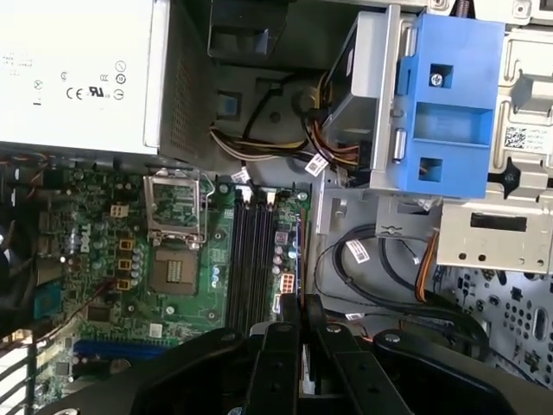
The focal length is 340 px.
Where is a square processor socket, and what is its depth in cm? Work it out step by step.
Location: (175, 267)
Endpoints: (153, 269), (197, 274)
Apparent size = √((197 − 153)² + (274 − 269)²) = 44 px
Physical size ≈ 4.1 cm
Depth = focal length × physical size ÷ apparent size = 340 × 4.1 ÷ 44 = 31.7 cm
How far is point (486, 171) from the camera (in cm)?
15.9
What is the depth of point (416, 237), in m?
0.274
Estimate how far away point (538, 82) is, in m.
0.161
